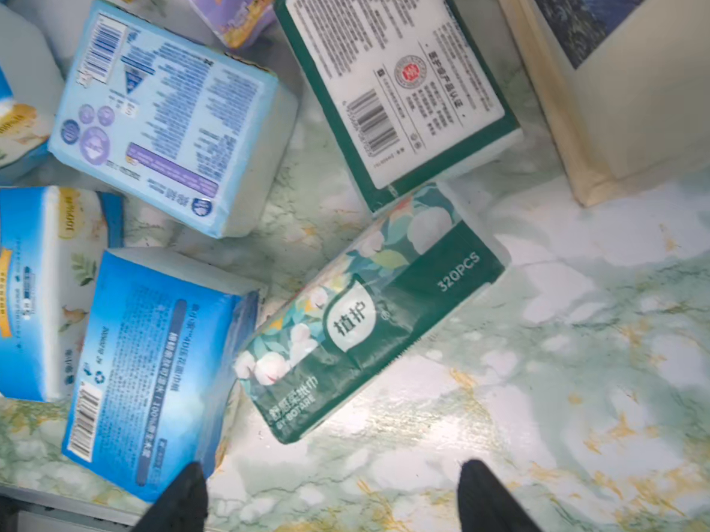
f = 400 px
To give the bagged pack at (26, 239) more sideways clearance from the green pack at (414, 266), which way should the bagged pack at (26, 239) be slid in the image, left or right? left
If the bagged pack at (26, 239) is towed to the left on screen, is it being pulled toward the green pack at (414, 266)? no
